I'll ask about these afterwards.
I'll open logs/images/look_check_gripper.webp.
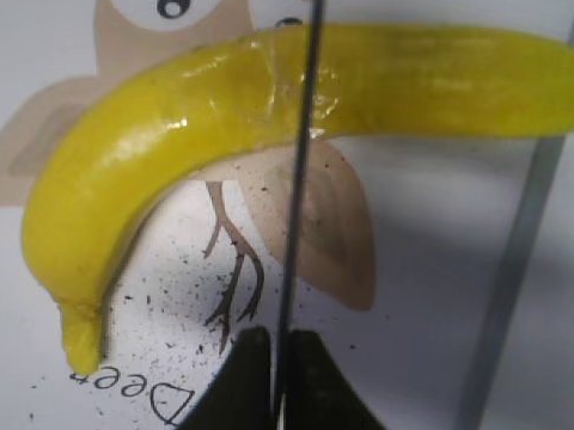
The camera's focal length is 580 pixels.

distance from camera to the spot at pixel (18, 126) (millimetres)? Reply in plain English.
The camera is separated from the spot at pixel (18, 126) by 196 mm.

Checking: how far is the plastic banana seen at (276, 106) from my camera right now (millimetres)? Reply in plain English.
The range from the camera to the plastic banana seen at (276, 106) is 164 mm.

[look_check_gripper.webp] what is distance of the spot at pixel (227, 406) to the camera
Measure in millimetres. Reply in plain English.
The spot at pixel (227, 406) lies at roughly 87 mm from the camera.

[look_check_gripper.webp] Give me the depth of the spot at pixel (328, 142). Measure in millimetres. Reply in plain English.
The z-distance from the camera to the spot at pixel (328, 142) is 193 mm.

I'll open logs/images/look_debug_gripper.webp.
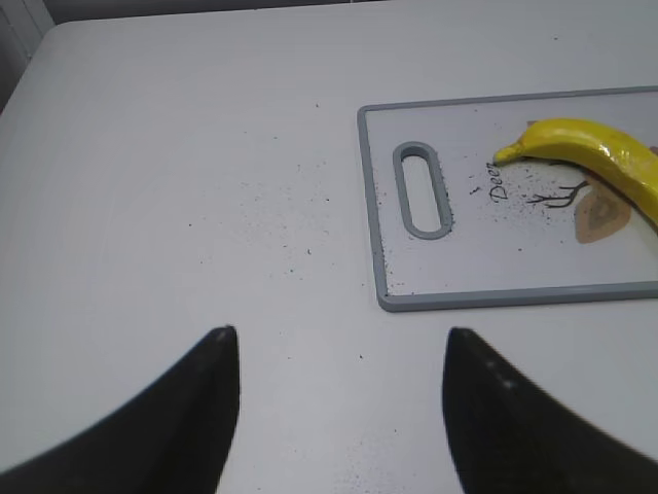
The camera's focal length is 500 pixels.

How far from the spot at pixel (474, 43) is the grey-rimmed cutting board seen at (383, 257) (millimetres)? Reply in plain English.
The grey-rimmed cutting board seen at (383, 257) and the spot at pixel (474, 43) are 312 mm apart.

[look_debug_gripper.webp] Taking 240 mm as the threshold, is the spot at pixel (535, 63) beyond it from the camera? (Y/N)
Y

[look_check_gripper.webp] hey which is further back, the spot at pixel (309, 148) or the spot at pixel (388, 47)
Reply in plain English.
From the camera's viewpoint, the farther of the spot at pixel (309, 148) and the spot at pixel (388, 47) is the spot at pixel (309, 148).

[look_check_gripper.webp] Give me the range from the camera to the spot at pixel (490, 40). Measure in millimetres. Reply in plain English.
Relative to the camera, the spot at pixel (490, 40) sits at a depth of 161 mm.

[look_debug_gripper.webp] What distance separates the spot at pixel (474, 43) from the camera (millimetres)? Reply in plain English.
Judging by eye, the spot at pixel (474, 43) is 568 mm from the camera.

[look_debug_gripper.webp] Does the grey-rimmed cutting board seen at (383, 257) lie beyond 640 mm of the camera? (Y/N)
N

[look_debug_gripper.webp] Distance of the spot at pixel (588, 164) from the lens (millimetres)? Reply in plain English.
In camera coordinates, the spot at pixel (588, 164) has a depth of 425 mm.

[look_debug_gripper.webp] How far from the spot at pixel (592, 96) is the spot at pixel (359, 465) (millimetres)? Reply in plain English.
The distance from the spot at pixel (359, 465) to the spot at pixel (592, 96) is 410 mm.

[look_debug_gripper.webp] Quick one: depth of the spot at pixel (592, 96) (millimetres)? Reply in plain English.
The picture puts the spot at pixel (592, 96) at a depth of 499 mm.

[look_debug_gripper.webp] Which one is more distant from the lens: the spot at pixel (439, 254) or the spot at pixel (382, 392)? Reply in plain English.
Of the spot at pixel (439, 254) and the spot at pixel (382, 392), the one with the larger depth is the spot at pixel (439, 254).

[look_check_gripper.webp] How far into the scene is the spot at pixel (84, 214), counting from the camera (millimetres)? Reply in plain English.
The range from the camera to the spot at pixel (84, 214) is 169 mm.

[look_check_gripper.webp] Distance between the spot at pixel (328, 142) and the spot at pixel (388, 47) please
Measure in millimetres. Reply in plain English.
The straight-line distance between the spot at pixel (328, 142) and the spot at pixel (388, 47) is 41 mm.

